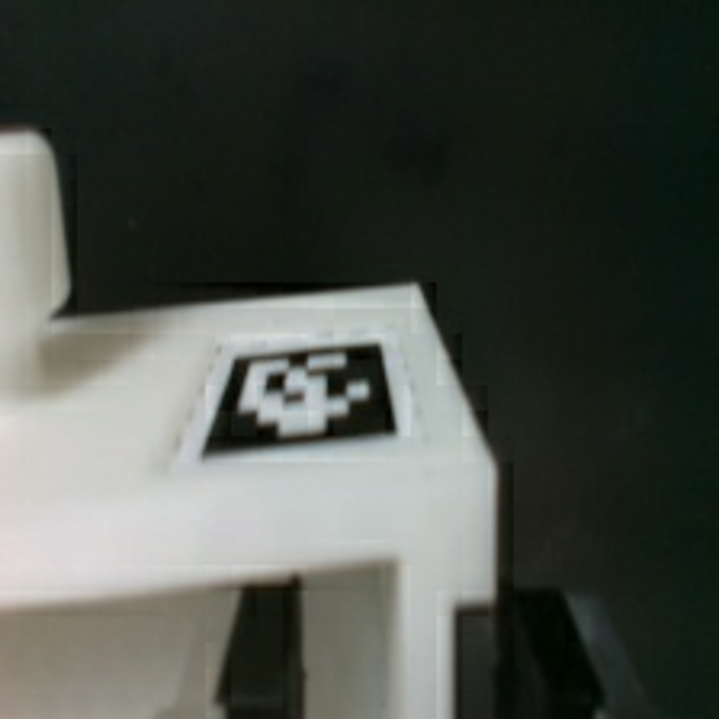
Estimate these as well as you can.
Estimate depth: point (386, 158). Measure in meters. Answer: About 0.130 m from the camera.
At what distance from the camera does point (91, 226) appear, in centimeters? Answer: Close to 12.9 cm.
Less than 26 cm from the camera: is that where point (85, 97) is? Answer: yes
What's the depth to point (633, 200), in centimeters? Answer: It's roughly 13.6 cm from the lens.
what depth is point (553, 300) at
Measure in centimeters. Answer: 14.0 cm.
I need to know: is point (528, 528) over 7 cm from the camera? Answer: yes
